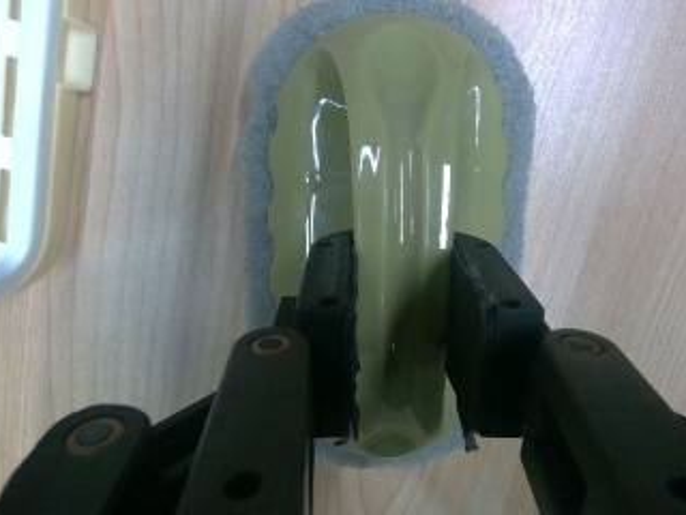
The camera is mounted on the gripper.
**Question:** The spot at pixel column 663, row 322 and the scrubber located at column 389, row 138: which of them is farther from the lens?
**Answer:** The spot at pixel column 663, row 322.

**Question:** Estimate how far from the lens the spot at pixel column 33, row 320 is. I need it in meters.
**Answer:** 0.163 meters.

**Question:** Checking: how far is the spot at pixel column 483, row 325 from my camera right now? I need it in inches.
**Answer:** 3.0 inches.

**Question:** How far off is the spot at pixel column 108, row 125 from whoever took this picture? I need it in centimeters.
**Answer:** 14.8 centimeters.

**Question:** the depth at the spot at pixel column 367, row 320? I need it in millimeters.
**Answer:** 96 millimeters.

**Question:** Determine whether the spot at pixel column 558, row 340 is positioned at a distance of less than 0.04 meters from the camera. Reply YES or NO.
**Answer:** NO.

